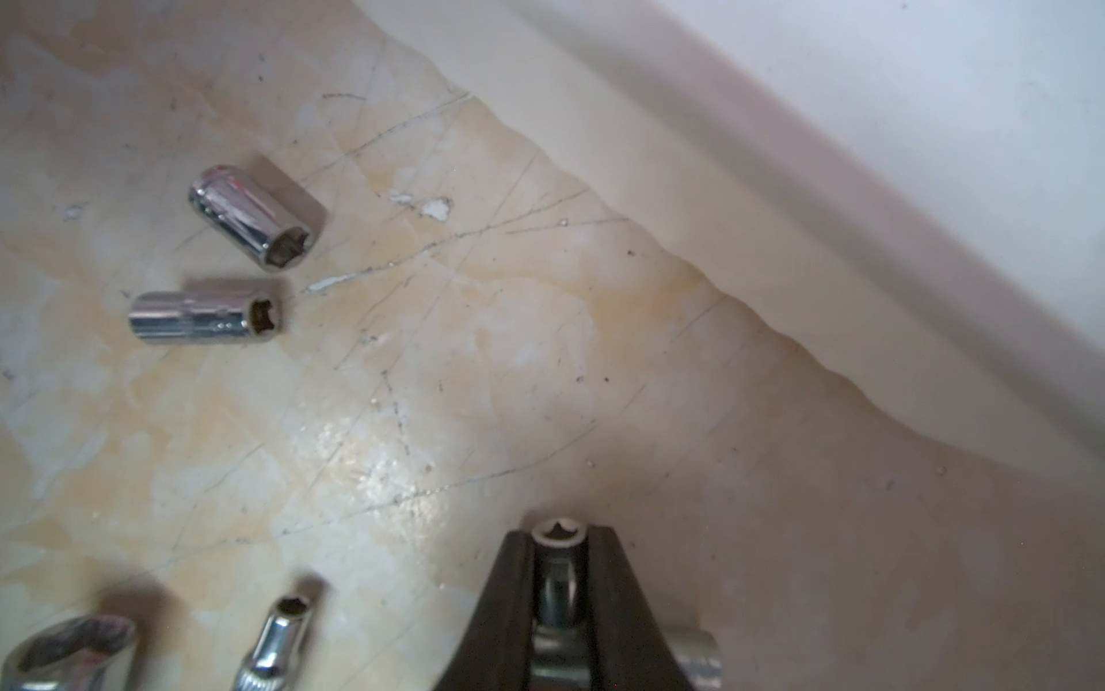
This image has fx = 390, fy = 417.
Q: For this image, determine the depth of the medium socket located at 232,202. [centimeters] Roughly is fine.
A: about 9 centimeters
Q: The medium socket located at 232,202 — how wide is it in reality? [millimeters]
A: about 13 millimeters
